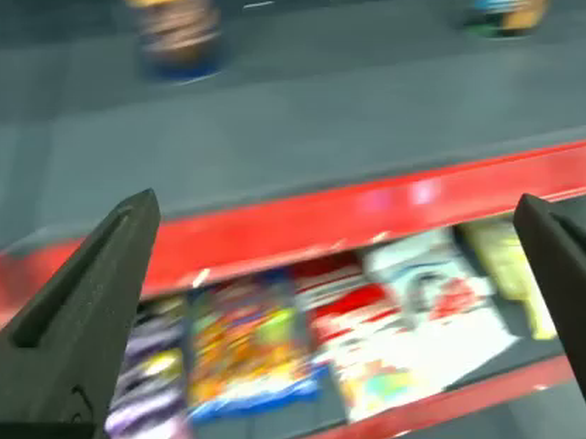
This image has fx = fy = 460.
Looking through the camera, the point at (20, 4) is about forty-six centimetres away.
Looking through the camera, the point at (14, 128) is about thirty-six centimetres away.
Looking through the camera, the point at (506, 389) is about sixty-four centimetres away.
